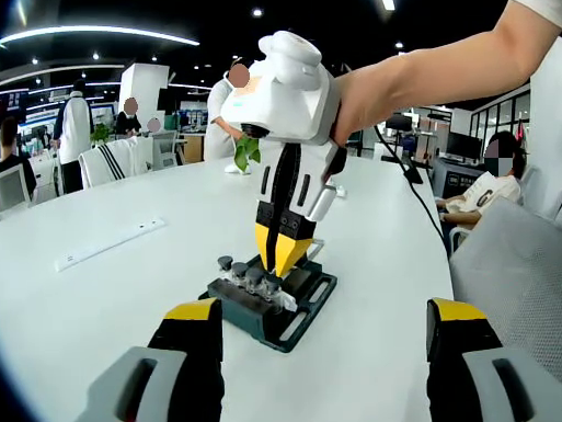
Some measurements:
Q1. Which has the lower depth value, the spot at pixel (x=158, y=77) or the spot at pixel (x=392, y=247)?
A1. spot at pixel (x=392, y=247)

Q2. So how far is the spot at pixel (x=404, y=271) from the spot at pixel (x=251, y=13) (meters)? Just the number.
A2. 4.05

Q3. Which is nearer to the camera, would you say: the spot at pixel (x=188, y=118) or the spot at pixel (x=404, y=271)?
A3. spot at pixel (x=404, y=271)

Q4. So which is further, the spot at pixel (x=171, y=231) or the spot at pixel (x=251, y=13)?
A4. spot at pixel (x=251, y=13)

